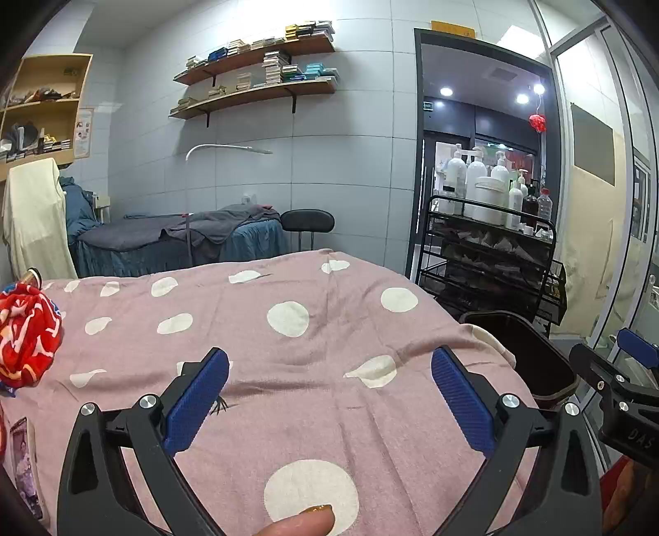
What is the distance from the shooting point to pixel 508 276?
65.4 centimetres

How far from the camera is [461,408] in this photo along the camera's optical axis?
7.8 centimetres

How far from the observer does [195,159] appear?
5.054ft

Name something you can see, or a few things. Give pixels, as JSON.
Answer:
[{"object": "photo card", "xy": [23, 462]}]

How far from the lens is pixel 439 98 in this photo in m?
3.319

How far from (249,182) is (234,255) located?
2.425 ft

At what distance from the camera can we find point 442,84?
2833 millimetres

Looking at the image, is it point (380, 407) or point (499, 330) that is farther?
point (499, 330)

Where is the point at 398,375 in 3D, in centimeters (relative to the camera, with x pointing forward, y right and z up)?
(27.0, 7.8, -11.4)

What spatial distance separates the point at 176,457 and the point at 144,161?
247.9 cm

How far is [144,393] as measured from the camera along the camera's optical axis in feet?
0.665

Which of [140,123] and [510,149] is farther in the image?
[510,149]

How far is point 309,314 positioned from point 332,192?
1.157 metres

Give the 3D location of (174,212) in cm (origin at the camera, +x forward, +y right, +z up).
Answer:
(173.5, -128.0, 52.8)

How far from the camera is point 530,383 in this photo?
1.341 feet

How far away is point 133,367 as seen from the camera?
0.250 m

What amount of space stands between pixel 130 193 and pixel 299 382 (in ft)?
8.685

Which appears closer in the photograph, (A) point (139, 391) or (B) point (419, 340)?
(A) point (139, 391)
